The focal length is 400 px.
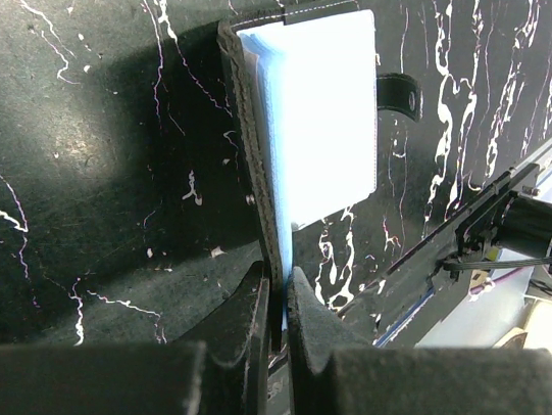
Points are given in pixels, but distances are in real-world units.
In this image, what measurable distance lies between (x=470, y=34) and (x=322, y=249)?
0.641 feet

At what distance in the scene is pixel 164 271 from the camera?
17.1cm

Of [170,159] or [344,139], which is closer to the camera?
[170,159]

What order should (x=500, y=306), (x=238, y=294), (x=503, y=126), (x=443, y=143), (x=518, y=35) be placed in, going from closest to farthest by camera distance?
(x=238, y=294), (x=443, y=143), (x=518, y=35), (x=503, y=126), (x=500, y=306)

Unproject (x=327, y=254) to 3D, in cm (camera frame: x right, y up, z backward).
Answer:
(3.2, -2.9, -24.8)

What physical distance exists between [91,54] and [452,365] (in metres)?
0.136

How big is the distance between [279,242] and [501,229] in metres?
0.398

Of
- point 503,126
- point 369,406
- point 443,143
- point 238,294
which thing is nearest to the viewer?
point 369,406

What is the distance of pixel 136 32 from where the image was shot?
13.6cm

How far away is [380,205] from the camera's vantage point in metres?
0.275

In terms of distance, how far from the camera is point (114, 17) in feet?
0.427

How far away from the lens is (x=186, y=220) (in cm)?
17.1

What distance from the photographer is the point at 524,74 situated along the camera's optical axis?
38.8 centimetres

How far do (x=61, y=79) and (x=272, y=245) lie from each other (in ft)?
0.273

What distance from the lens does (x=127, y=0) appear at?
0.131m

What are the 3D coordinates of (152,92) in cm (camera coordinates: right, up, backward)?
(-4.4, 4.1, -14.6)

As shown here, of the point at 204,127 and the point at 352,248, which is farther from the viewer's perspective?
the point at 352,248

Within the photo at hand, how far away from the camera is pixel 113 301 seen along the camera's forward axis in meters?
0.159

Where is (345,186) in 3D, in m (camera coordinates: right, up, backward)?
(0.036, 0.011, -0.206)

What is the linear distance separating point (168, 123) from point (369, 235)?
0.171m

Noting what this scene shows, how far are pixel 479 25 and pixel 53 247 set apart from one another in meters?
0.314

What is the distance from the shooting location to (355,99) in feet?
0.613

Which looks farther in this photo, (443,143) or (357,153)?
(443,143)
